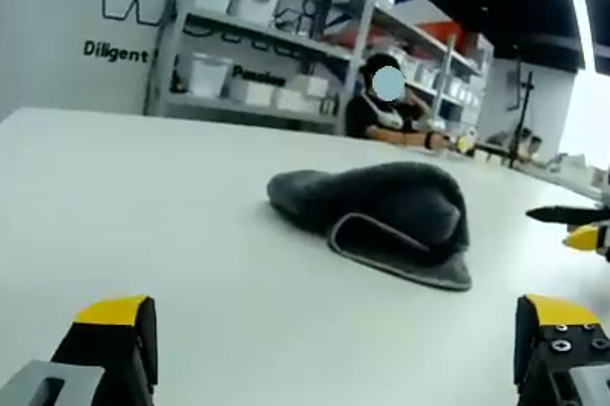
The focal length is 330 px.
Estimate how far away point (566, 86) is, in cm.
527.6
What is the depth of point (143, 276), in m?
0.211
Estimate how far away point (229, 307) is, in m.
0.214
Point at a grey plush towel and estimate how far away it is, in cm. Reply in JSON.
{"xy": [394, 216], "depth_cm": 35.4}
